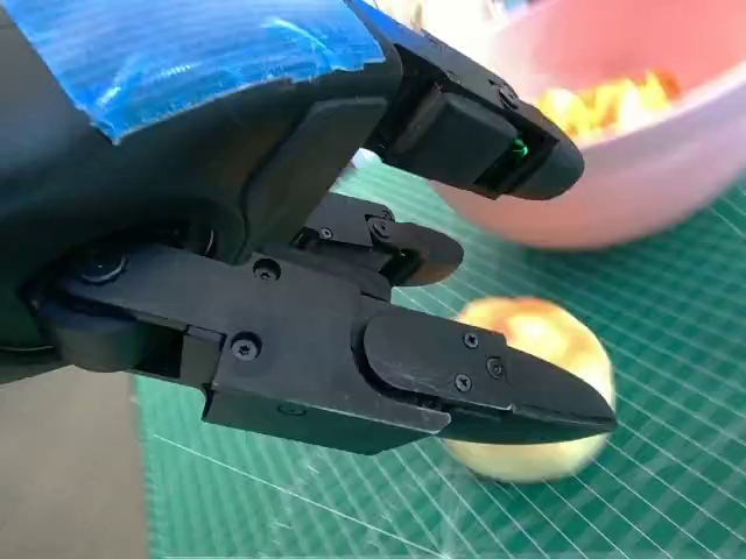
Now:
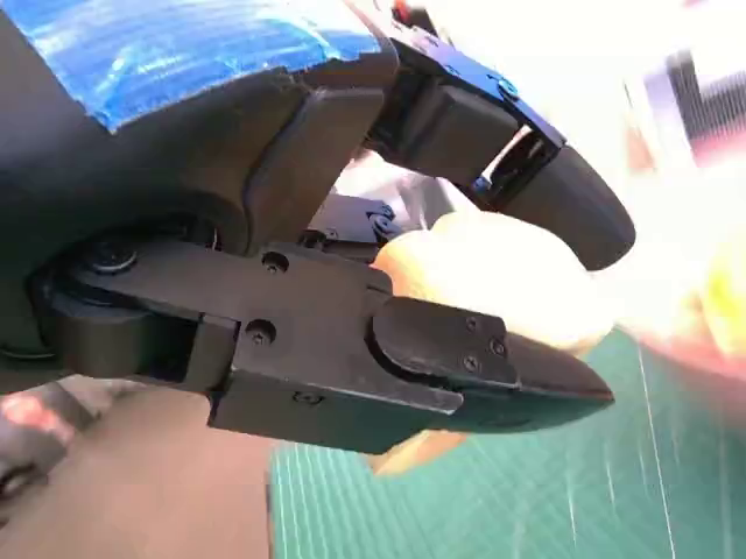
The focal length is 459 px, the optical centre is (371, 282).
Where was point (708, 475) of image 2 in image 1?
[483, 264]
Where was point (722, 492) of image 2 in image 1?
[490, 272]
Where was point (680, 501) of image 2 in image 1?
[462, 284]
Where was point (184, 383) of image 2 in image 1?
on the gripper
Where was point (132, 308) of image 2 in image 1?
on the gripper
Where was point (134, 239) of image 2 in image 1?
on the gripper
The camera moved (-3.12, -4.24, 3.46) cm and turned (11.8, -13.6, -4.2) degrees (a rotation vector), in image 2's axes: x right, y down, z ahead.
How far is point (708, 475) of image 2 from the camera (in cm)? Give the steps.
Same point in image 1: (483, 264)
Lens distortion: small
Without the rotation = (483, 264) rotated by (-11.8, 13.6, 4.2) degrees = (609, 376)
Shift in x = 609 − 708 = -99 px
Pixels from centre = 609 − 371 = 238 px
Depth = (focal length × move right − pixels from centre × move ahead) / shift = (459 × (-3.12) − 238 × 3.46) / (-99) = (-1432.08 − 823.48) / (-99) = -2255.56 / (-99) = 22.8 cm
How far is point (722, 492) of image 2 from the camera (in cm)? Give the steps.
Same point in image 1: (490, 272)
Lens distortion: small
Without the rotation = (490, 272) rotated by (-11.8, 13.6, 4.2) degrees = (617, 386)
Shift in y = 386 − 492 = -106 px
Pixels from centre = 386 − 282 = 104 px
Depth = (focal length × move down − pixels from centre × move ahead) / shift = (459 × (-4.24) − 104 × 3.46) / (-106) = (-1946.16 − 359.84) / (-106) = -2306 / (-106) = 21.8 cm
